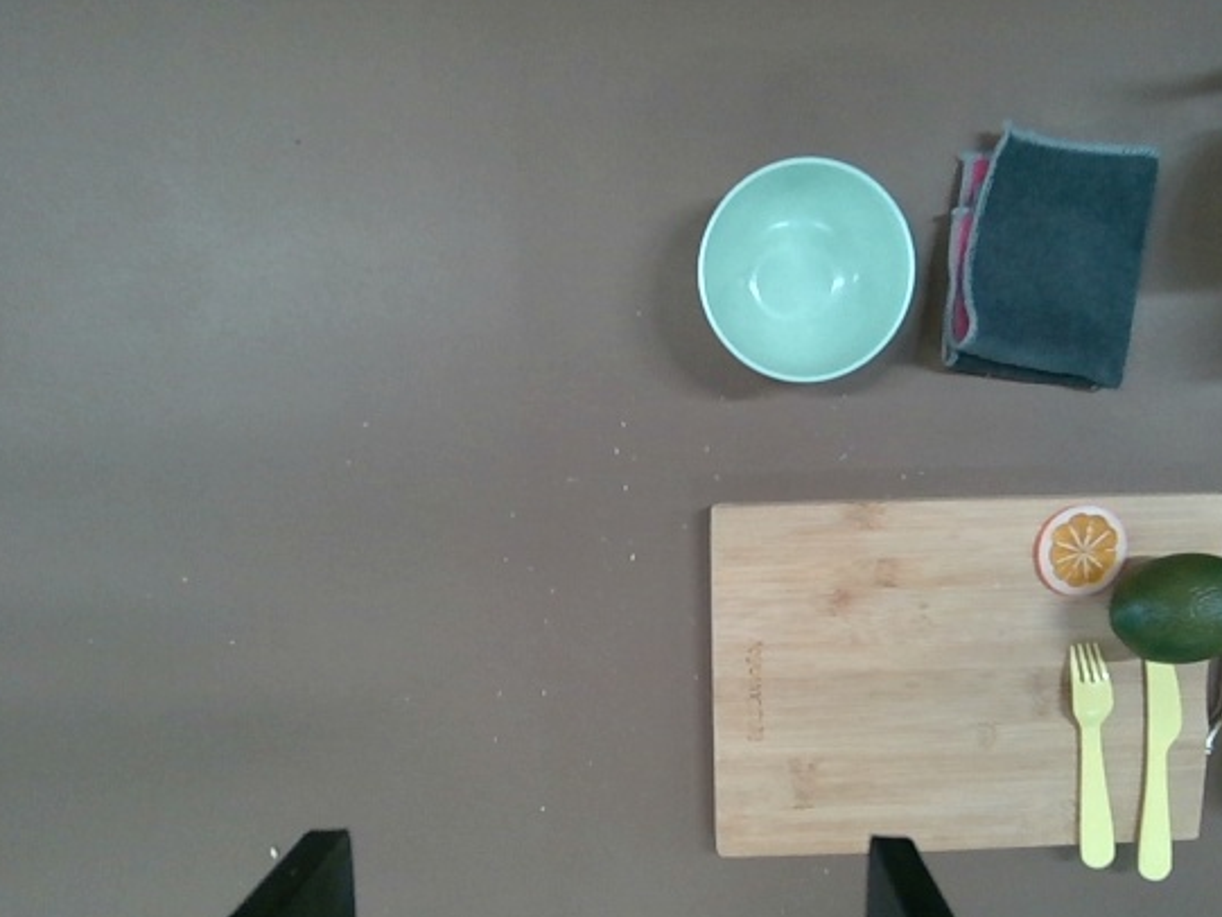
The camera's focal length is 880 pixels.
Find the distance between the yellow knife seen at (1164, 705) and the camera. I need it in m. About 0.564 meters
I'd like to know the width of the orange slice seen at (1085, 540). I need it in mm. About 55 millimeters
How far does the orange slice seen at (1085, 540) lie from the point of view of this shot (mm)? About 543 millimeters
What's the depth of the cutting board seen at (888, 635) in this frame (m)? About 0.555 meters
